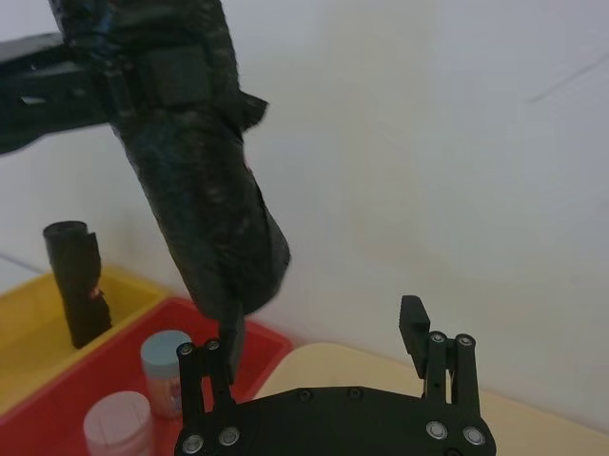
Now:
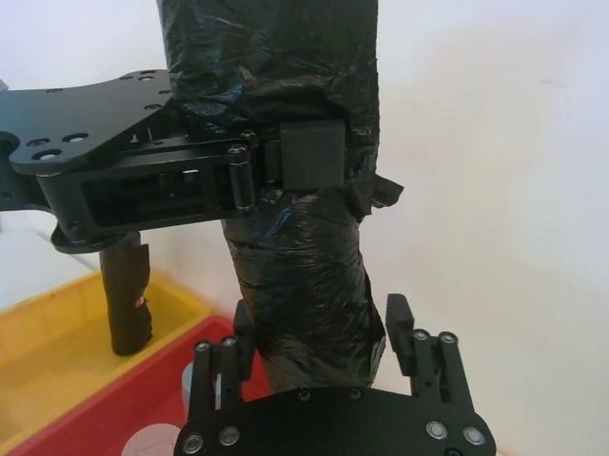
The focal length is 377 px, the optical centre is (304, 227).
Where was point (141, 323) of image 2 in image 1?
[98, 314]
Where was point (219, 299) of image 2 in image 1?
[173, 282]
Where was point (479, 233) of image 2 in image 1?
[394, 180]
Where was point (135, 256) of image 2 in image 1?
[84, 246]
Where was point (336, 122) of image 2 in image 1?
[195, 45]
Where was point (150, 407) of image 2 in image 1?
[114, 389]
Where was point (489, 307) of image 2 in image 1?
[412, 247]
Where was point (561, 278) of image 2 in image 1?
[466, 211]
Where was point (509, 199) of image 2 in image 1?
[414, 146]
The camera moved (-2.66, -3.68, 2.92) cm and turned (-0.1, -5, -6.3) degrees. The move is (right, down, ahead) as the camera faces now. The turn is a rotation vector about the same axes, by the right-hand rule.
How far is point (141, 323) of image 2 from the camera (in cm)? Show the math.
In image 1: (98, 314)
Lens distortion: small
Corrected for the turn = (98, 314) rotated by (0.1, 5, 6.3) degrees = (131, 289)
Parallax in y = 289 - 323 = -34 px
Pixels from centre = 289 - 227 = 62 px
Depth = (focal length * move down - pixels from centre * move ahead) / parallax = (377 * (-3.68) - 62 * 2.92) / (-34) = (-1387.36 - 181.04) / (-34) = -1568.4 / (-34) = 46.1 cm
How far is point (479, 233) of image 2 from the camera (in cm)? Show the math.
In image 1: (394, 180)
Lens distortion: small
Corrected for the turn = (394, 180) rotated by (0.1, 5, 6.3) degrees = (434, 190)
Parallax in x = 434 - 479 = -45 px
Pixels from centre = 434 - 304 = 130 px
Depth = (focal length * move right - pixels from centre * move ahead) / parallax = (377 * (-2.66) - 130 * 2.92) / (-45) = (-1002.82 - 379.6) / (-45) = -1382.42 / (-45) = 30.7 cm
